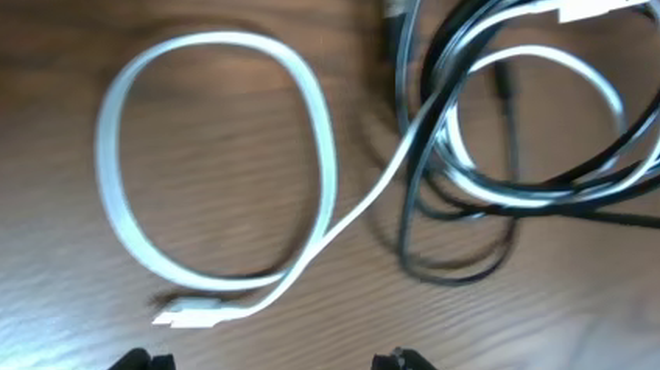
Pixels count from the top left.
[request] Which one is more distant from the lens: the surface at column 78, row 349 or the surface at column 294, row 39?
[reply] surface at column 294, row 39
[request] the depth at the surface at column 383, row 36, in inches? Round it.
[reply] 9
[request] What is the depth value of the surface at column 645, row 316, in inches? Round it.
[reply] 17
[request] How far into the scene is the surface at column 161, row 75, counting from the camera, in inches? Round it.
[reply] 7
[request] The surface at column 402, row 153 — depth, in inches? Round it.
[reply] 9
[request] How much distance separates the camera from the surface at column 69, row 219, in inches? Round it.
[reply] 6
